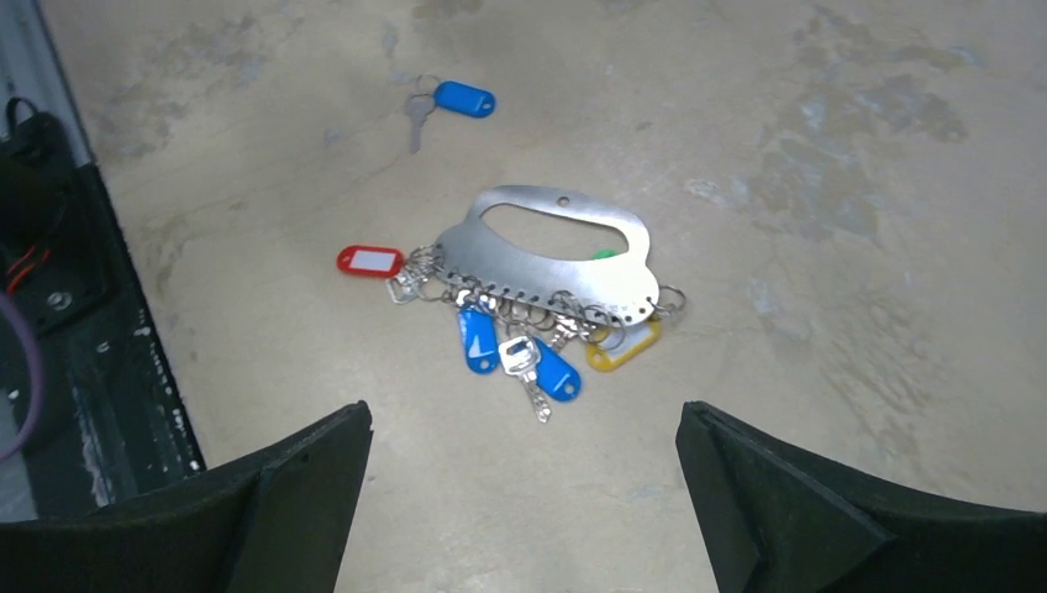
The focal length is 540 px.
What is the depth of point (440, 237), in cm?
36.7
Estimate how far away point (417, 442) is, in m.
0.332
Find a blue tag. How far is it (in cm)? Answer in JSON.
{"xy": [474, 321], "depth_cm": 34.4}
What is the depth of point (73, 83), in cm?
47.1
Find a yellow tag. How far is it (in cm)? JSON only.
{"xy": [645, 332], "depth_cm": 32.6}
